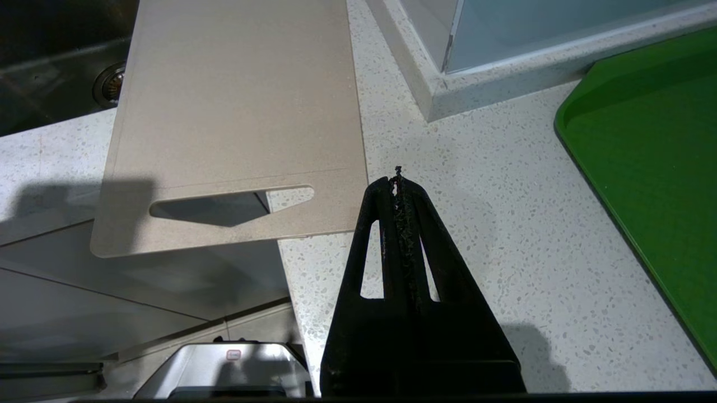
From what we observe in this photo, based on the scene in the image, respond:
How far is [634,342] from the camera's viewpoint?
0.945 ft

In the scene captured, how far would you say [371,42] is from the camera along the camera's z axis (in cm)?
42.2

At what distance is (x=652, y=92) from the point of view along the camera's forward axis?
0.390 meters

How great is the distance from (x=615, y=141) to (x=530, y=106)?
9.1cm

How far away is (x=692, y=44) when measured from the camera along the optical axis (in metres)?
0.379

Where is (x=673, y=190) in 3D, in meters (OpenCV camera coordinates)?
(0.298, -0.013, 0.342)

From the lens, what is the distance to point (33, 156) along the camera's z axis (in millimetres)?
367

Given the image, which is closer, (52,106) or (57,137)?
(57,137)

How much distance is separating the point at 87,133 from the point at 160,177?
106 millimetres

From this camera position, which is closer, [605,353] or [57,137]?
[605,353]

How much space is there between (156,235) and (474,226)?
29.0 cm

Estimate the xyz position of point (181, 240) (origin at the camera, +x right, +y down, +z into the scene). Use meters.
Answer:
(-0.160, 0.033, 0.323)

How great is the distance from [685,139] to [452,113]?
0.239 metres

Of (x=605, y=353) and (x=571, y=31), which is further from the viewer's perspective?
(x=571, y=31)

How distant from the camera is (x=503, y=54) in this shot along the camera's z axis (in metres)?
0.343

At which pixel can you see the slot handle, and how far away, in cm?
(224,204), 34.5 cm

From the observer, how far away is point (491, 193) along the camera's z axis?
0.344 meters

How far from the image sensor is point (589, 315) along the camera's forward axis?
0.975 ft
